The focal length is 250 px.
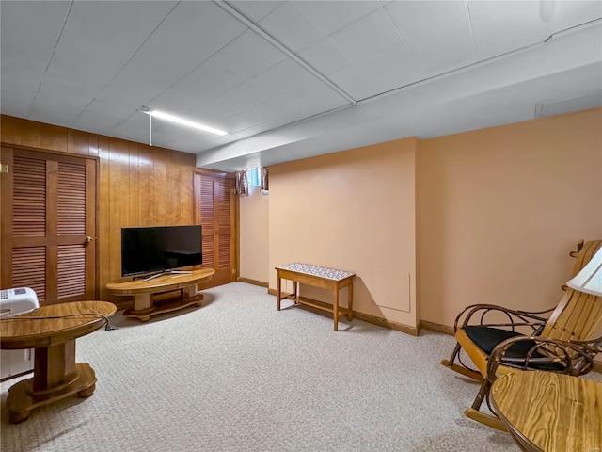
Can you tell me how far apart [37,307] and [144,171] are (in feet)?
7.87

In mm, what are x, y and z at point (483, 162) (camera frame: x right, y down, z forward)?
(1999, -694, 2754)

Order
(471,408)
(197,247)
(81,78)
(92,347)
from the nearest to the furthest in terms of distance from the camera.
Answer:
(471,408) → (81,78) → (92,347) → (197,247)

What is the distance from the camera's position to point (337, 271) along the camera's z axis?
3.61 metres

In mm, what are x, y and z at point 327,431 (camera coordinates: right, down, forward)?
(175, 1345, 1649)

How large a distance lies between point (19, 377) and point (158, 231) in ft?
6.93

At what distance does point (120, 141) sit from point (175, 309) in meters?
2.66

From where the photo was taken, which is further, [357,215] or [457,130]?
[357,215]

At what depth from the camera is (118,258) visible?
150 inches

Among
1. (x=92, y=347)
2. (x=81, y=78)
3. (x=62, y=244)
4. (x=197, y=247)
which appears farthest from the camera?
(x=197, y=247)

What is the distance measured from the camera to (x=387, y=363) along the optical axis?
242 cm

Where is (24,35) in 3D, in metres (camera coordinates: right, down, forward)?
(-1.84, -1.27, 1.68)

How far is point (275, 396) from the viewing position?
198 centimetres

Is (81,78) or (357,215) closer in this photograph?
(81,78)

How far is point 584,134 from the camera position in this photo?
2.27 meters

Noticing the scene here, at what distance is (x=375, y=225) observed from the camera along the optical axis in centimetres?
333

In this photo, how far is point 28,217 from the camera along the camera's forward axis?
311cm

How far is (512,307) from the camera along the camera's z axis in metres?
2.62

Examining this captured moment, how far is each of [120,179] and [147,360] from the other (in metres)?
2.72

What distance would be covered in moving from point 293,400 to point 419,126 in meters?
2.84

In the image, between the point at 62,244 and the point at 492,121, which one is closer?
the point at 492,121

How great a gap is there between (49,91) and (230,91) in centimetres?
175

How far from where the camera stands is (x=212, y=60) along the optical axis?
1.95m
